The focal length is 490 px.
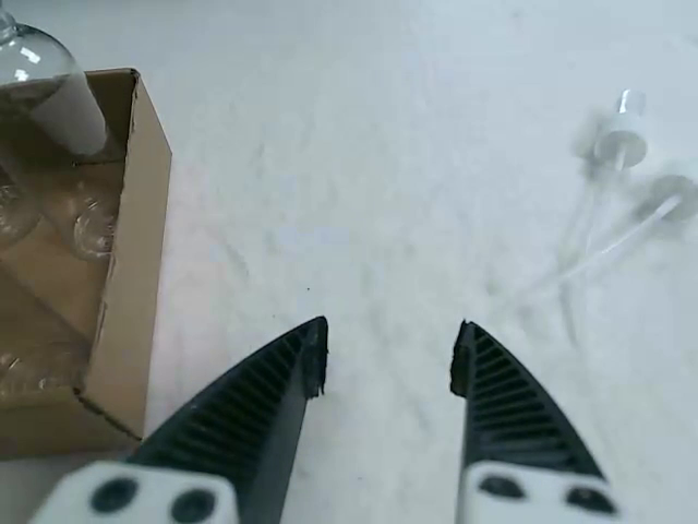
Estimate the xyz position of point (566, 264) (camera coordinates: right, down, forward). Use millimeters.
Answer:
(100, 1, 238)

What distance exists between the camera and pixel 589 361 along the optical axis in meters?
0.21

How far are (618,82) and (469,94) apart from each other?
0.321 feet

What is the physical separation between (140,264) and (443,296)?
0.445 ft

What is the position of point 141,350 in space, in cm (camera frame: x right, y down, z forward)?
(-8.9, 3.6, 20.2)

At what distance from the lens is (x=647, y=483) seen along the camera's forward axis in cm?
18.3

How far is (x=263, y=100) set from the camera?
12.42 inches

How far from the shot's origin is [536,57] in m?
0.34

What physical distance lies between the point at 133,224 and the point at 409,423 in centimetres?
14.2

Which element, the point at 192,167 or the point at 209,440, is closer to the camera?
the point at 209,440

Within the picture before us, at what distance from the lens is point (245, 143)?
0.29 metres

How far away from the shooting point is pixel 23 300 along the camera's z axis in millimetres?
235

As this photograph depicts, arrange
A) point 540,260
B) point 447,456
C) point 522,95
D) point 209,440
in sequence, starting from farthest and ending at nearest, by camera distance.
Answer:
point 522,95 → point 540,260 → point 447,456 → point 209,440

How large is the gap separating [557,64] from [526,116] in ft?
0.20

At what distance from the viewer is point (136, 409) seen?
0.19 meters

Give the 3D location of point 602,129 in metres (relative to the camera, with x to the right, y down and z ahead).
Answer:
(0.137, -0.075, 0.278)

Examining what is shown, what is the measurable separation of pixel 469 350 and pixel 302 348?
42 mm

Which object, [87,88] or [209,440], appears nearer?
[209,440]

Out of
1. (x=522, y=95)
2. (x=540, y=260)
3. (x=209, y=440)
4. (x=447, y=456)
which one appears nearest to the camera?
(x=209, y=440)

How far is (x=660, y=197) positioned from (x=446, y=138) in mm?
118

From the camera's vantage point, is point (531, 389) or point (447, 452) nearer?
point (531, 389)

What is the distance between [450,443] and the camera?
0.19 metres

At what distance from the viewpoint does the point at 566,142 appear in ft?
0.94
